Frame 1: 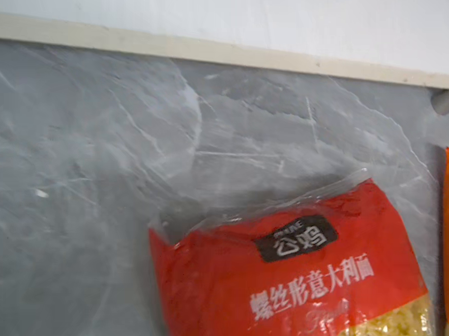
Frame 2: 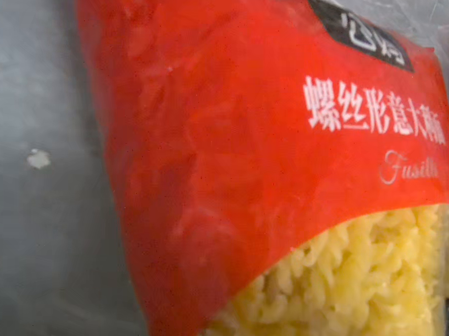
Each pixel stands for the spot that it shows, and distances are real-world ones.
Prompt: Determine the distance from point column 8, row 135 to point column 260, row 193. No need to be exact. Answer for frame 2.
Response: Roughly 3 inches.

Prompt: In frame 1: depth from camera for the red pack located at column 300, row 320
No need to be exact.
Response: Roughly 7 inches.

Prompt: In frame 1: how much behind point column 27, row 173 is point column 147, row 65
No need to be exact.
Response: Roughly 2 inches.

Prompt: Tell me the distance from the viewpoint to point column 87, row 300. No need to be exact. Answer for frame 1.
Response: Roughly 8 inches.

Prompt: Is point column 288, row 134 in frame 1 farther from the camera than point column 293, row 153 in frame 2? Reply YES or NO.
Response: YES.

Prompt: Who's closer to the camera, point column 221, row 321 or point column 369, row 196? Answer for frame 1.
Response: Point column 221, row 321.

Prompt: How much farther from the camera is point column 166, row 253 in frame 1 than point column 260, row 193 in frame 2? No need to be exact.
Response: 5 inches.

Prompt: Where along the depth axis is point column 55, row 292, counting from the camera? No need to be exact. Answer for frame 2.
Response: Roughly 4 inches.

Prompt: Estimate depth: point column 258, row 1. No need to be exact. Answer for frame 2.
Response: Roughly 4 inches.

